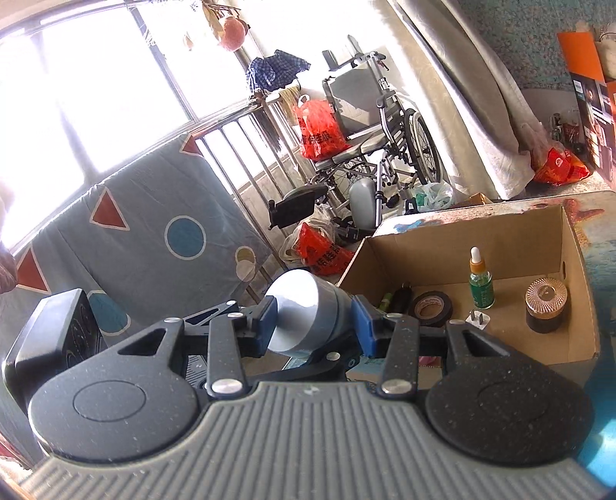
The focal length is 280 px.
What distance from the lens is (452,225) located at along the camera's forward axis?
1.235ft

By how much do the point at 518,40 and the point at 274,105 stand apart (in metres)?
1.777

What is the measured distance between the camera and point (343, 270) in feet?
4.955

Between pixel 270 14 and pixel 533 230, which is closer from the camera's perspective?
pixel 533 230

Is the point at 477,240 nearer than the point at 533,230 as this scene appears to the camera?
No

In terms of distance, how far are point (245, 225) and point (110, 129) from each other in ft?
3.393

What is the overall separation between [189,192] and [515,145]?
66.11 inches

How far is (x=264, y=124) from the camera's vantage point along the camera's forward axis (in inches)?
74.47

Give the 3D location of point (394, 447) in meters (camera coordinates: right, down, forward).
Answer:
(0.014, 0.037, 0.038)

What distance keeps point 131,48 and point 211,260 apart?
157.4 cm

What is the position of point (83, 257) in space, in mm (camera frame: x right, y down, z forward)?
(-983, 102, 949)

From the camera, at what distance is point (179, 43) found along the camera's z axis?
4.517 ft

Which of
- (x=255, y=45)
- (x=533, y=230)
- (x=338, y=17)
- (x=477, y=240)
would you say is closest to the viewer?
(x=533, y=230)

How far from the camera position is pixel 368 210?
1.229m

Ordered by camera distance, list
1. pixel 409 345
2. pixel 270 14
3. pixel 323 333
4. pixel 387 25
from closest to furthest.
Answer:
1. pixel 409 345
2. pixel 323 333
3. pixel 387 25
4. pixel 270 14

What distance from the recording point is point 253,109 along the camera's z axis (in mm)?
1800

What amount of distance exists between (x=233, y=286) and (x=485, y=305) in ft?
4.474

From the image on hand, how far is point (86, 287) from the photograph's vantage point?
0.932 m

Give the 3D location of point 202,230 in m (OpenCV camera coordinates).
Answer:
(-0.570, -0.019, 1.426)

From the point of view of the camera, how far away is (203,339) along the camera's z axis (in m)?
0.088

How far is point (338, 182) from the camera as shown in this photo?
185.7 centimetres

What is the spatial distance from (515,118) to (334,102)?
1165 millimetres

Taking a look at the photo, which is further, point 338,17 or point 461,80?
point 338,17
